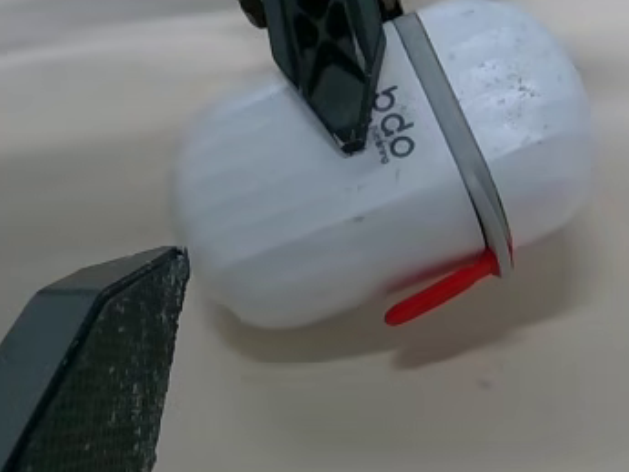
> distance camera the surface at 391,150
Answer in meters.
0.164 m.
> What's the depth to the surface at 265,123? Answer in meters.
0.175 m.
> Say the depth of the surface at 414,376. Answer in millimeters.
179 mm.
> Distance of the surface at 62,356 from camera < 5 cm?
No.
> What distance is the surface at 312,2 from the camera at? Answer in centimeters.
17.5 cm.
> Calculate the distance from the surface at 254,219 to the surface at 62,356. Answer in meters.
0.103 m.
